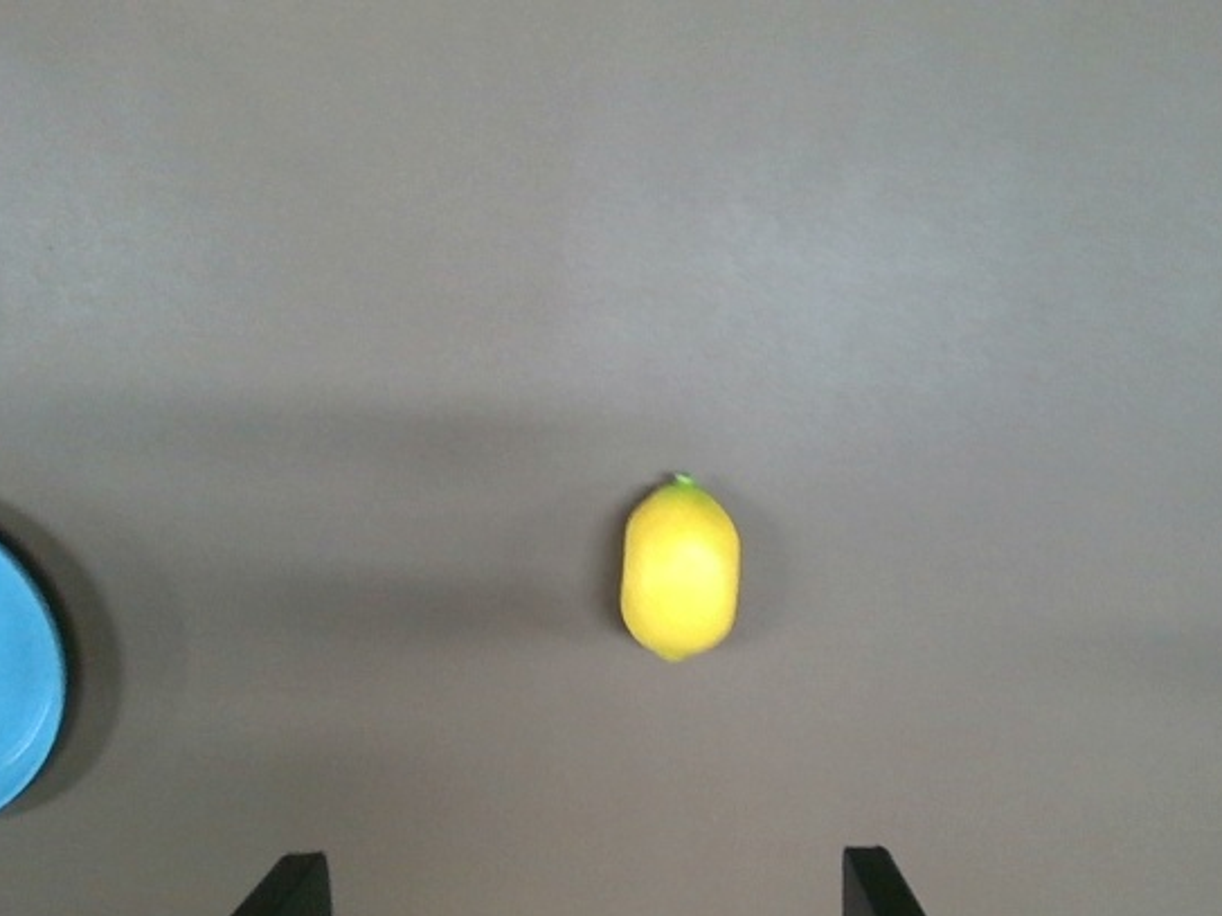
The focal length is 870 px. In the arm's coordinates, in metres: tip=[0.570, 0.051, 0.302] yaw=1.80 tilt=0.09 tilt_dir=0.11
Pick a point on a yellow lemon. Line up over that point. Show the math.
Yellow lemon: at (683, 545)
Spot straight below the gripper: (624, 556)
Error right in the picture: about 0.027 m
Error up in the picture: about 0.007 m
Picture right, in the arm's axes = (cos(yaw), sin(yaw)) = (cos(1.80), sin(1.80)) = (-0.227, 0.974)
Picture up, in the arm's axes = (-sin(yaw), cos(yaw)) = (-0.974, -0.227)
Move = error right * picture right + error up * picture up = 0.027 * (-0.227, 0.974) + 0.007 * (-0.974, -0.227) = (-0.013, 0.025) m
Goal = tip + move = (0.570, 0.051) + (-0.013, 0.025) = (0.557, 0.076) m
Length of the move = sqrt((-0.013)^2 + 0.025^2) = 0.028 m
Already lined up (within 0.02 m)? 0.028 >= 0.02, so no
